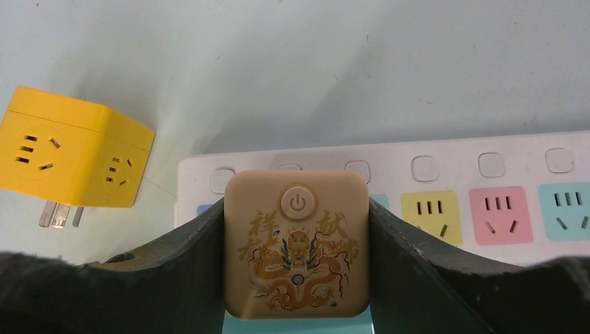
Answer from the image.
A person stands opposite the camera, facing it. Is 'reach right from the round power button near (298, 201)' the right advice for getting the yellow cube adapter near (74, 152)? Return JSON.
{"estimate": "yes"}
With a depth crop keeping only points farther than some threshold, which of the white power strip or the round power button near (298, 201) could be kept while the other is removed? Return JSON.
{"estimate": "the white power strip"}
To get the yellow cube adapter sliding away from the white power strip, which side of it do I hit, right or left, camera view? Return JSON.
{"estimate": "right"}
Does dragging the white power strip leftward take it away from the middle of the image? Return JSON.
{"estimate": "no"}
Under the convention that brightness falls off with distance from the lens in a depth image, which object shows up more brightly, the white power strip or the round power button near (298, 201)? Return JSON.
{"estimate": "the round power button"}
